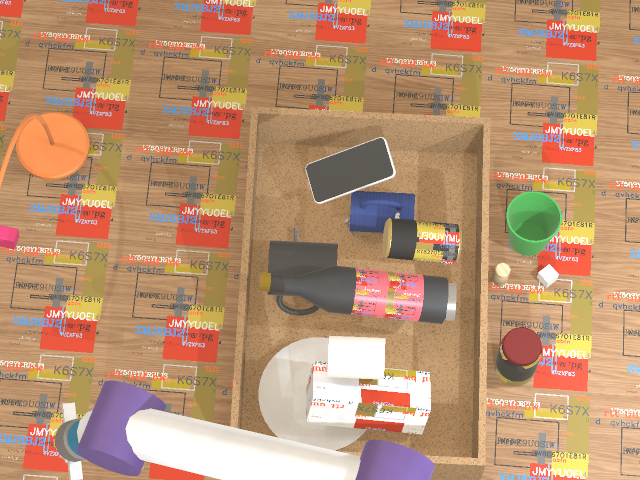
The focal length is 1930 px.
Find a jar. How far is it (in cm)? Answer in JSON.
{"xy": [518, 356], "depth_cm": 307.3}
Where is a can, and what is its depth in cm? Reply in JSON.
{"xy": [422, 241], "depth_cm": 313.6}
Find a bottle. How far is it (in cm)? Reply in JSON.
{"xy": [366, 292], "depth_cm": 306.9}
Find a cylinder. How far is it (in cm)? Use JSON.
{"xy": [501, 274], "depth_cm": 319.6}
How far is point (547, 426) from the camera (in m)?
3.15
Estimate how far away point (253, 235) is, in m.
3.26
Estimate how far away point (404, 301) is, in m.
3.08
